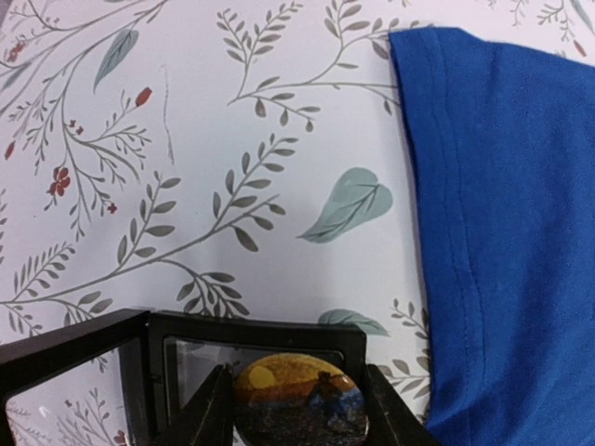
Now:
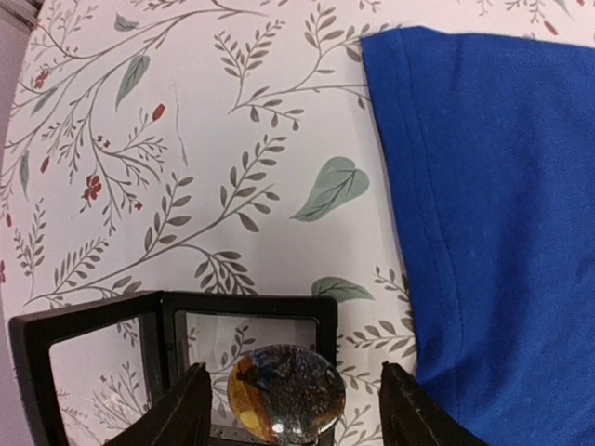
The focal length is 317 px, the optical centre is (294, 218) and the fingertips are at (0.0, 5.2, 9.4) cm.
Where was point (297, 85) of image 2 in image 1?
[313, 78]
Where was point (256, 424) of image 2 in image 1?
out of view
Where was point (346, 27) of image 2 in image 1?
[372, 19]
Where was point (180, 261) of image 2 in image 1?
[160, 280]
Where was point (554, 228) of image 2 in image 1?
[581, 262]
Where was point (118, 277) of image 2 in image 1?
[85, 291]
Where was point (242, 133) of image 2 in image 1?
[243, 129]
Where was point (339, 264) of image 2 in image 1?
[352, 295]
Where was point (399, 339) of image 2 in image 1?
[412, 379]
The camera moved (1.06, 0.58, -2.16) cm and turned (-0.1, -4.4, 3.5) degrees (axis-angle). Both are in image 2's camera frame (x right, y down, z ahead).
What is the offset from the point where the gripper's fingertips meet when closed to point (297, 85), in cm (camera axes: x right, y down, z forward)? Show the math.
In image 1: (313, 78)
Lens distortion: small
With the camera's turn undone = (313, 78) rotated by (0.1, 4.4, -3.5) degrees = (329, 75)
Parallax in x = 329 - 297 = 32 px
Pixels from centre = 329 - 294 = 35 px
Depth = (focal length * move right - pixels from centre * move ahead) / parallax = (317 * 1.06 - 35 * (-2.16)) / 32 = (336.02 - (-75.6)) / 32 = 411.62 / 32 = 12.9 cm
Right of the camera: about 0.1 cm
Down from the camera: about -5.8 cm
Offset = (right, down, depth) - fingertips = (0.1, -5.8, 12.9) - (0.0, 5.2, 9.4) = (0.1, -11.0, 3.5) cm
If I closed now, would that point be between the fingertips? no
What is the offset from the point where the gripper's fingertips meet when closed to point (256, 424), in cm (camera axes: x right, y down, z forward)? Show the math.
In image 1: out of view, so can't triangulate
Depth by eye: about 8.5 cm
Right of the camera: about -1.2 cm
Down from the camera: about 6.5 cm
Offset = (right, down, depth) - fingertips = (-1.2, 6.5, 8.5) - (0.0, 5.2, 9.4) = (-1.2, 1.3, -0.9) cm
If I closed now, would that point be between the fingertips? yes
